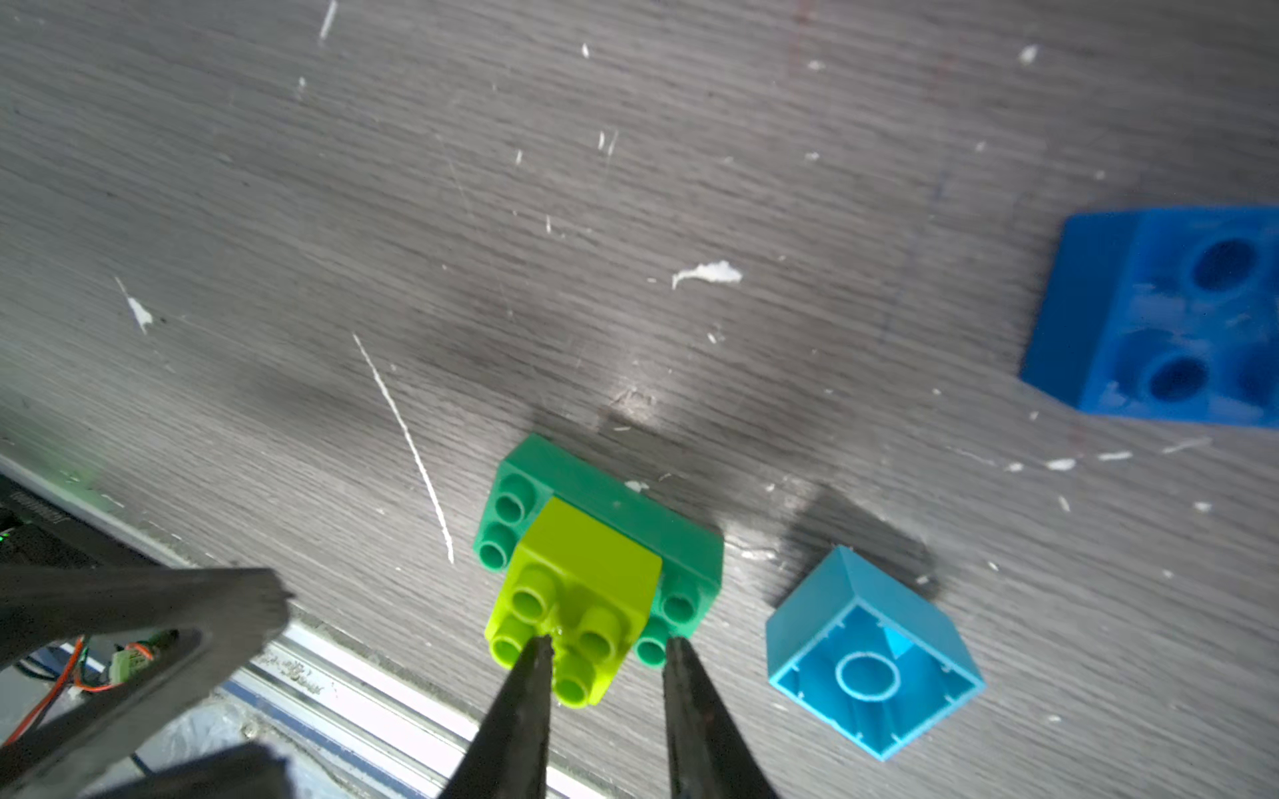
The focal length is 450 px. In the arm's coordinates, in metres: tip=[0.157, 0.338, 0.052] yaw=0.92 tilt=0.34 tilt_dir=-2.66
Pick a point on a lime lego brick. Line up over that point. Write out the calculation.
Lime lego brick: at (579, 586)
Spot straight below the gripper: (621, 650)
Error right in the image: about -0.010 m
Error up in the image: about 0.011 m
Image right, in the arm's axes = (cos(yaw), sin(yaw)) = (cos(0.92), sin(0.92)) = (0.606, 0.796)
Image up, in the arm's axes = (-sin(yaw), cos(yaw)) = (-0.796, 0.606)
Move = error right * image right + error up * image up = -0.010 * (0.606, 0.796) + 0.011 * (-0.796, 0.606) = (-0.015, -0.001) m
Goal = tip + move = (0.157, 0.338) + (-0.015, -0.001) = (0.142, 0.337) m
Length of the move = sqrt((-0.015)^2 + (-0.001)^2) = 0.015 m
Lined up already (within 0.02 m)? 0.015 < 0.02, so yes
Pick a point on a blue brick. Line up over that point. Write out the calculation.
Blue brick: at (868, 656)
Spot straight below the gripper: (621, 650)
Error right in the image: about 0.053 m
Error up in the image: about -0.009 m
Image right, in the arm's axes = (cos(yaw), sin(yaw)) = (cos(0.92), sin(0.92)) = (0.606, 0.796)
Image up, in the arm's axes = (-sin(yaw), cos(yaw)) = (-0.796, 0.606)
Move = error right * image right + error up * image up = 0.053 * (0.606, 0.796) + (-0.009) * (-0.796, 0.606) = (0.039, 0.037) m
Goal = tip + move = (0.157, 0.338) + (0.039, 0.037) = (0.196, 0.375) m
Length of the move = sqrt(0.039^2 + 0.037^2) = 0.054 m
Lined up already (within 0.02 m)? 0.054 >= 0.02, so no
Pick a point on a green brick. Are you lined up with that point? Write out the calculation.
Green brick: at (539, 473)
Spot straight below the gripper: (621, 650)
Error right in the image: about -0.030 m
Error up in the image: about 0.024 m
Image right, in the arm's axes = (cos(yaw), sin(yaw)) = (cos(0.92), sin(0.92)) = (0.606, 0.796)
Image up, in the arm's axes = (-sin(yaw), cos(yaw)) = (-0.796, 0.606)
Move = error right * image right + error up * image up = -0.030 * (0.606, 0.796) + 0.024 * (-0.796, 0.606) = (-0.037, -0.009) m
Goal = tip + move = (0.157, 0.338) + (-0.037, -0.009) = (0.120, 0.329) m
Length of the move = sqrt((-0.037)^2 + (-0.009)^2) = 0.038 m
Lined up (within 0.02 m)? 0.038 >= 0.02, so no
